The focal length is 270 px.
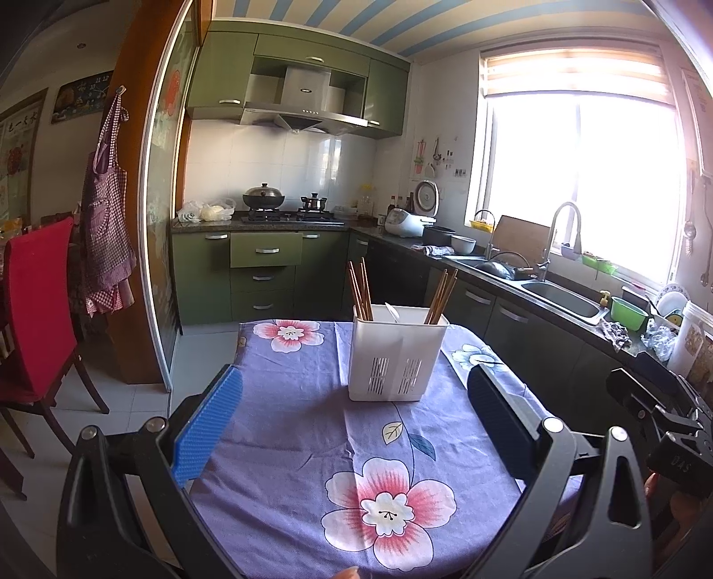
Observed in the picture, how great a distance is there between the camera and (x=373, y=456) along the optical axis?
1.102ft

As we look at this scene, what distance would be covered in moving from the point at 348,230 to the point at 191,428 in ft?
6.562

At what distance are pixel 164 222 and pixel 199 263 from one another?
37.8 cm

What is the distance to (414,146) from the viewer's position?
207.5 centimetres

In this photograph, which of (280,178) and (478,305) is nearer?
(478,305)

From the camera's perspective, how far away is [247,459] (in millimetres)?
298

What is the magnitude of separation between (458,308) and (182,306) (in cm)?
174.5

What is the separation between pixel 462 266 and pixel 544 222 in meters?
0.732

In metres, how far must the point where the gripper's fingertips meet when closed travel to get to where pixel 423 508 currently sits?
0.278

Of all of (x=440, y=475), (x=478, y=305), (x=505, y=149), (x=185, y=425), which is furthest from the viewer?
(x=505, y=149)

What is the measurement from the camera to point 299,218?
2.025 meters

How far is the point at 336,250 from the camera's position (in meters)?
2.026

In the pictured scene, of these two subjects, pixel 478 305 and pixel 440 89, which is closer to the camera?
pixel 478 305

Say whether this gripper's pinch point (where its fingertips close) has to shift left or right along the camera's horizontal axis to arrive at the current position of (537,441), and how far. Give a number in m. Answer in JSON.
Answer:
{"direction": "right", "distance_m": 0.058}

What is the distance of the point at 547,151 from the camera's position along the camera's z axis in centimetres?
119.5

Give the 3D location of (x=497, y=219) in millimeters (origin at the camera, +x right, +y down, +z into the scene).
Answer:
(968, -489, 1628)

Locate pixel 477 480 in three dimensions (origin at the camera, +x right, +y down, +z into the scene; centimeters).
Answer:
(17.3, 26.6, 29.0)

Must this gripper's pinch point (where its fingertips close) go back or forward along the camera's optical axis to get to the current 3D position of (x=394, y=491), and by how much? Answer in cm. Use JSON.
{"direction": "forward", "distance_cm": 15.0}

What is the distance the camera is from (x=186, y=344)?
5.403 feet

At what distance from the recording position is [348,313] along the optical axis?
2.182 m

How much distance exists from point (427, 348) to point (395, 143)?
91.66 inches

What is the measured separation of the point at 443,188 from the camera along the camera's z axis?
1883 mm

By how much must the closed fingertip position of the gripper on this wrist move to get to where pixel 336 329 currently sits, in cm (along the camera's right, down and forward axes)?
(-4.3, 5.9, 54.7)

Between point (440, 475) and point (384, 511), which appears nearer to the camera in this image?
point (384, 511)

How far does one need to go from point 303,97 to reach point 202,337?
1970 millimetres

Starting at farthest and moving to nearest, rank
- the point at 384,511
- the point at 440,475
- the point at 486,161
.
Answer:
the point at 486,161, the point at 440,475, the point at 384,511

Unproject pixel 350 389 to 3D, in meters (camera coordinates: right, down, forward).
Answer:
(-0.006, 0.162, 0.436)
